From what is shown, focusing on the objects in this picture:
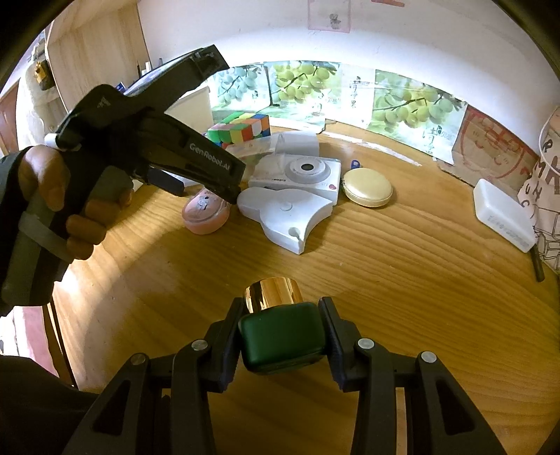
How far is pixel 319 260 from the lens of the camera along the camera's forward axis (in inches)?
6.82

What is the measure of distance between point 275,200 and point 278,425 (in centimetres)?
17.8

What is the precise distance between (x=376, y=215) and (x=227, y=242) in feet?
0.470

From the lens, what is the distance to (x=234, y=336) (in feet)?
0.275

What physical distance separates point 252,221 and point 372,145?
0.692ft

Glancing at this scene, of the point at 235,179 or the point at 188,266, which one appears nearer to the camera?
the point at 235,179

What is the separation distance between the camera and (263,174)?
209 millimetres

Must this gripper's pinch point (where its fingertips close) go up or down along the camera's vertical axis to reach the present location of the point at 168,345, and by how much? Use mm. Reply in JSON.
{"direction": "down", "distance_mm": 40}

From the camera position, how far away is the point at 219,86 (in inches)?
15.48

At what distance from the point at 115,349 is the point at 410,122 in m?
0.492

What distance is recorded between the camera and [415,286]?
5.95 inches

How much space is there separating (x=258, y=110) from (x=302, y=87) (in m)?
0.101

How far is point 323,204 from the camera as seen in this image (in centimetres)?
18.1

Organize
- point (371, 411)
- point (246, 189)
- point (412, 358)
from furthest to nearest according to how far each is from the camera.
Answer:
point (246, 189) > point (412, 358) > point (371, 411)

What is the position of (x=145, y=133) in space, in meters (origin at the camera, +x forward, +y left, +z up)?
(0.085, 0.073, 0.060)

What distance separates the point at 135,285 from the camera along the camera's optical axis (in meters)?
0.171

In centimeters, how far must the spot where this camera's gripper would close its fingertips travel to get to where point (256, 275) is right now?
4.9

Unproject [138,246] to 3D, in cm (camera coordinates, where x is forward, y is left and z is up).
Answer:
(19.8, 15.9, 0.1)

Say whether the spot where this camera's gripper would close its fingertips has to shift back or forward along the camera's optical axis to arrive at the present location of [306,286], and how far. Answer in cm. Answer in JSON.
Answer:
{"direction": "forward", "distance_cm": 3.2}

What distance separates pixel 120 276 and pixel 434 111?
47.9 centimetres

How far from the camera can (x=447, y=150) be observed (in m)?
0.257

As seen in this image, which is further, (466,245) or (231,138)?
(231,138)

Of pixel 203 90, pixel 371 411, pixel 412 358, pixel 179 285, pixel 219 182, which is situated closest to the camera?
pixel 371 411

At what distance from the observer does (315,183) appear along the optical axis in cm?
19.6

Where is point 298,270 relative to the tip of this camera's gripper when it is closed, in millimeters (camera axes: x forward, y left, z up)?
(40, -11, 18)

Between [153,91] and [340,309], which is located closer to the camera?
[153,91]

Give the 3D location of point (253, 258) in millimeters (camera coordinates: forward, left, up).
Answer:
(179, 25, -9)
